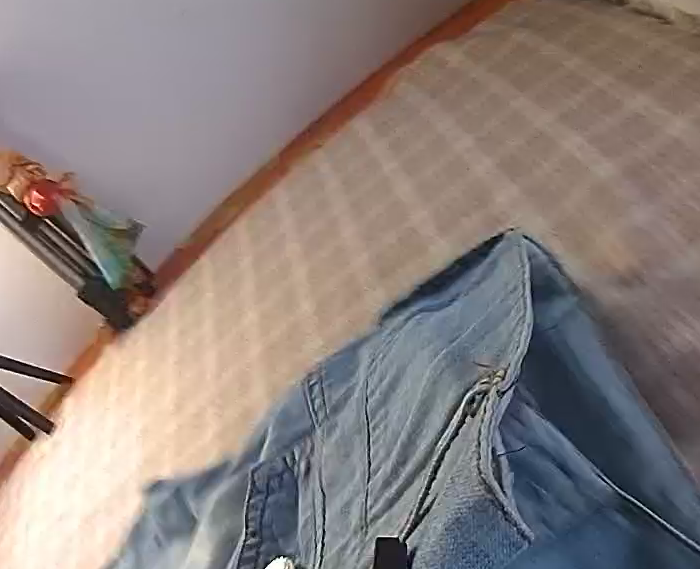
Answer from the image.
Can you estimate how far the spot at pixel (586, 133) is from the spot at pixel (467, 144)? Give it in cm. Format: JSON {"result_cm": 8.7}
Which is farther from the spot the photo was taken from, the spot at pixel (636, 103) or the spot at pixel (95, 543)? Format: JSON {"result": "spot at pixel (95, 543)"}
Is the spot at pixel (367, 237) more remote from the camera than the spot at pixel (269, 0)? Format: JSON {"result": false}
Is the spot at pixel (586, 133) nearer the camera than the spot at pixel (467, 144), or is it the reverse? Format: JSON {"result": "spot at pixel (586, 133)"}
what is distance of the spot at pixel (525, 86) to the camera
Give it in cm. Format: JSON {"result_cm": 38.1}
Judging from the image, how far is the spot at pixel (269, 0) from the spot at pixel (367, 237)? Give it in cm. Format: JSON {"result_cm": 34.7}
